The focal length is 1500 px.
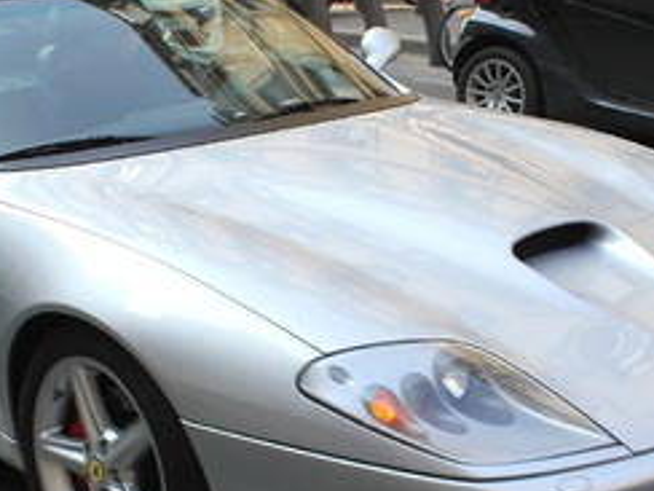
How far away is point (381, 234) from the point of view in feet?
11.0

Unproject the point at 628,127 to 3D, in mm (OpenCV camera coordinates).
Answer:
(1870, -730, 9273)

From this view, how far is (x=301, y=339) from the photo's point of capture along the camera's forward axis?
2905mm

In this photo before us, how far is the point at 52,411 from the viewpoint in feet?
11.4

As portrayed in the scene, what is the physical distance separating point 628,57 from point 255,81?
16.6 feet

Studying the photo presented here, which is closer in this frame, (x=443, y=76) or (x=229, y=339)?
(x=229, y=339)

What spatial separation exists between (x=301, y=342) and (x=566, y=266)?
0.78 m

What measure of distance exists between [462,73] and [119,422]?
22.9 ft

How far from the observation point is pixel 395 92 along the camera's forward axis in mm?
4748

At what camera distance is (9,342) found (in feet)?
11.5

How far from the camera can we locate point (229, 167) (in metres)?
3.77

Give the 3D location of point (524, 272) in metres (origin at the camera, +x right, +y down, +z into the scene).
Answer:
(0.43, 0.06, 3.27)

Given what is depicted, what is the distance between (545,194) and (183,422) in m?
1.22

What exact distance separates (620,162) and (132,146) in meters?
1.37

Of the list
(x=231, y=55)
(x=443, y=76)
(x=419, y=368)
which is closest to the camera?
(x=419, y=368)

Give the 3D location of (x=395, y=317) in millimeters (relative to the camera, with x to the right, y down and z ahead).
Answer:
(137, 145, 2982)

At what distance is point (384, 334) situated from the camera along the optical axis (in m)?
2.93

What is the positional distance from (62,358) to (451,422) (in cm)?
101

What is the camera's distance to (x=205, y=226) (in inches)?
132

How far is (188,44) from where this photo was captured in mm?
4444

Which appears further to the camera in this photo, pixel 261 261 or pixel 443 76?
pixel 443 76

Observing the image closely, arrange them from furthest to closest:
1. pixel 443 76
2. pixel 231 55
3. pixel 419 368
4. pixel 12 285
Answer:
pixel 443 76 → pixel 231 55 → pixel 12 285 → pixel 419 368

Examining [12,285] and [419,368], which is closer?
[419,368]
